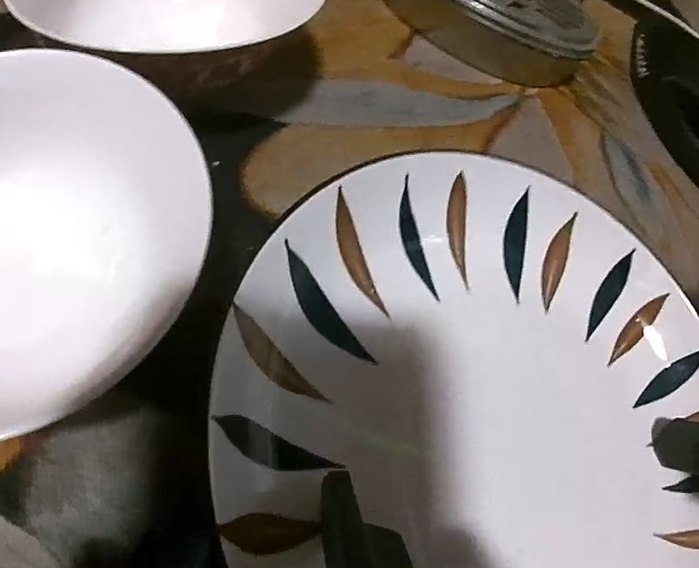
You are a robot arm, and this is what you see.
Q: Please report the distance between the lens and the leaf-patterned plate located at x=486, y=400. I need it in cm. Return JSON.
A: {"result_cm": 16.4}
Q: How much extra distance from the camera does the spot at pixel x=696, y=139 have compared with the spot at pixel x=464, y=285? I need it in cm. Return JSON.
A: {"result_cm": 11.4}
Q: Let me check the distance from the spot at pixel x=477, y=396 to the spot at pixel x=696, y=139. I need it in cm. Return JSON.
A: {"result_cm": 27.1}
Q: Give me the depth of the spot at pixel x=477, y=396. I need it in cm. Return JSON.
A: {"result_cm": 16.4}
